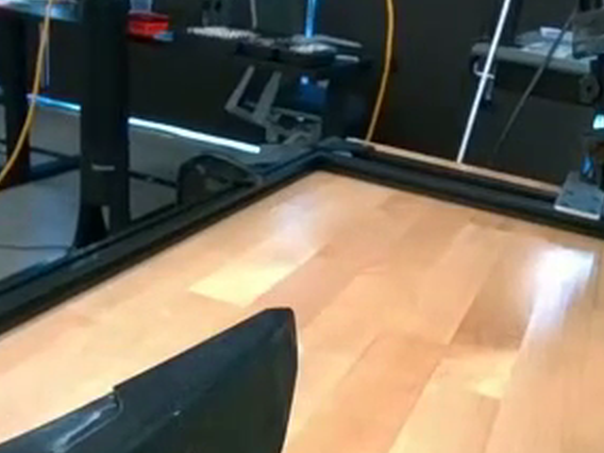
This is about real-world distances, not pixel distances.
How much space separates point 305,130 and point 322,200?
238.5 cm

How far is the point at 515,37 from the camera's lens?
1058 millimetres

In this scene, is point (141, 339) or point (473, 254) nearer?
point (141, 339)

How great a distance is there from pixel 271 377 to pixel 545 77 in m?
1.016

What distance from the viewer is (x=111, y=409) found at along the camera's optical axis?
0.251ft

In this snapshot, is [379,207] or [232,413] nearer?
[232,413]

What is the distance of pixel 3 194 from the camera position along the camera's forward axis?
9.681 feet

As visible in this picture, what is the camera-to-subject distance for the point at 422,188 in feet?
2.559

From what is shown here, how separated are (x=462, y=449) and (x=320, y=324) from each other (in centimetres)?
14.8

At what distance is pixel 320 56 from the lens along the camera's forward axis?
208.0cm

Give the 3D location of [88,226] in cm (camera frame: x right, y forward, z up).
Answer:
(-66.3, 235.1, 0.0)

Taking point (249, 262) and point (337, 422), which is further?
point (249, 262)

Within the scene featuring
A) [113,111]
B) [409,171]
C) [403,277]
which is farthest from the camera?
[113,111]

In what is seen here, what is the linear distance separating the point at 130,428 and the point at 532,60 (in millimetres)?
1041

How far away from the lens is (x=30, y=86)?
298.5 cm

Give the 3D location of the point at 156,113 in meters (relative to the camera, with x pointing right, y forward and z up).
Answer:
(-0.688, 3.544, 0.551)

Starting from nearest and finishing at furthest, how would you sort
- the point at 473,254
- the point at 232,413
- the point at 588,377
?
the point at 232,413 < the point at 588,377 < the point at 473,254

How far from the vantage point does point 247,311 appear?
486 mm

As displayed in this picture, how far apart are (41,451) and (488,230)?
65.4 cm

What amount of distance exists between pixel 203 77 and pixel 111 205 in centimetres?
122.9

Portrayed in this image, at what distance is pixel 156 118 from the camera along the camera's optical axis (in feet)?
11.663

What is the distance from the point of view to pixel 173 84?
135.67 inches

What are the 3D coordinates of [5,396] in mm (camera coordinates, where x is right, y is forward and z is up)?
(-145, 376, -85)
